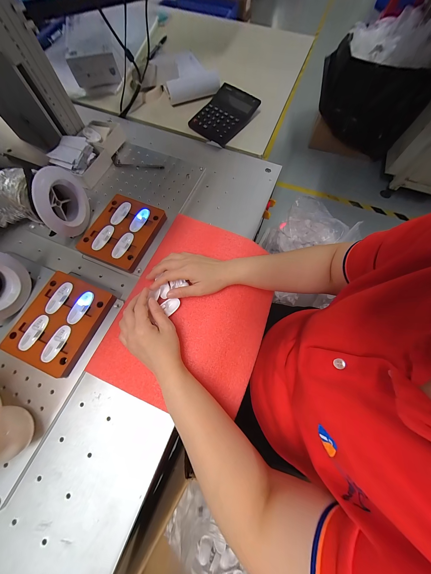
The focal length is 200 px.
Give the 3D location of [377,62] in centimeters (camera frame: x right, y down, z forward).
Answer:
(92.8, -128.5, 112.5)

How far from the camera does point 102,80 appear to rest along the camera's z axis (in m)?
0.557

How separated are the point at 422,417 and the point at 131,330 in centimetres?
31.9

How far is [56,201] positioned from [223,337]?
0.396m

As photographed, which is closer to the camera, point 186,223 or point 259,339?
point 259,339

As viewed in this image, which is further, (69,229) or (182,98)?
(182,98)

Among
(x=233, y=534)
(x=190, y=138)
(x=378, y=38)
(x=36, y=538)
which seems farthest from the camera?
(x=378, y=38)

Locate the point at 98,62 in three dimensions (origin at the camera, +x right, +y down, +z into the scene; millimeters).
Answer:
(-315, -605, 529)

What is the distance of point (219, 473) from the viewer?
231 millimetres

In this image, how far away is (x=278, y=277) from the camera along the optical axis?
0.351 metres

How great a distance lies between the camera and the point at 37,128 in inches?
17.64

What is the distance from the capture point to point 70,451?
0.963ft

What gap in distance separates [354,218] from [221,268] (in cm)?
143.3

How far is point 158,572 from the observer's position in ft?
1.707

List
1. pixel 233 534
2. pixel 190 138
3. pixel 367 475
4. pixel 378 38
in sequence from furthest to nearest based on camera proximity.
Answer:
pixel 378 38 → pixel 190 138 → pixel 233 534 → pixel 367 475

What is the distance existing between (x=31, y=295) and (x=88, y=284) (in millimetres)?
118

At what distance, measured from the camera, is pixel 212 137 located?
0.519m

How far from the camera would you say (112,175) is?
468 millimetres

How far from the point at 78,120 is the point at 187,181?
0.293m

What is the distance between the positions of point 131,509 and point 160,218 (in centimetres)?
47.0

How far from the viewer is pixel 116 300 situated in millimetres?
364

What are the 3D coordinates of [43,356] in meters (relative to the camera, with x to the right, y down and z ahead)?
(-0.272, 0.109, 0.311)

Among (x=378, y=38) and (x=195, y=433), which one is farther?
(x=378, y=38)
